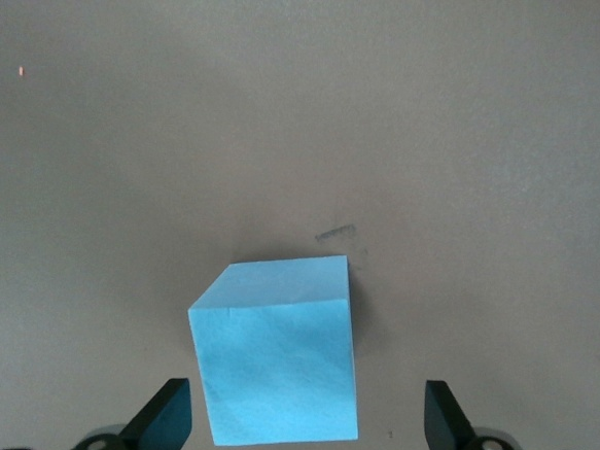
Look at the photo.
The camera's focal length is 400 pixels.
Where is the cube at (278, 355) relative to my fingertips, in my own frame (mm)?
left: 9, then up: 26, then back: 17
